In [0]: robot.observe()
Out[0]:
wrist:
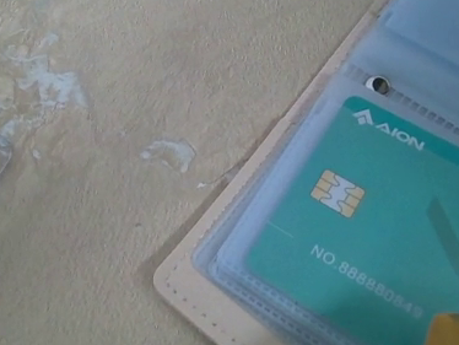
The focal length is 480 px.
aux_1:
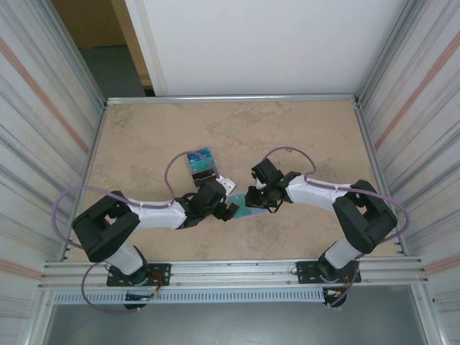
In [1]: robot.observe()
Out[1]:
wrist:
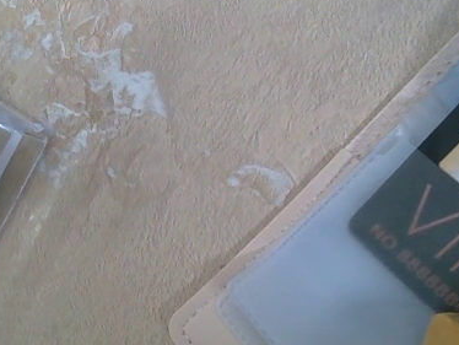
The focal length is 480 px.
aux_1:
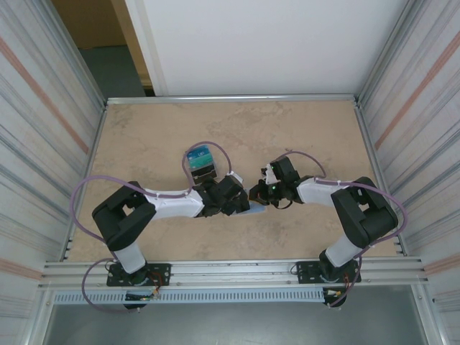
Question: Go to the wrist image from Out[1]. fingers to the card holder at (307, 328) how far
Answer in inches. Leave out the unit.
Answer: 1.2

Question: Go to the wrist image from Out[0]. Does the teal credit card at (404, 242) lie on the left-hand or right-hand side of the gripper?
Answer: right

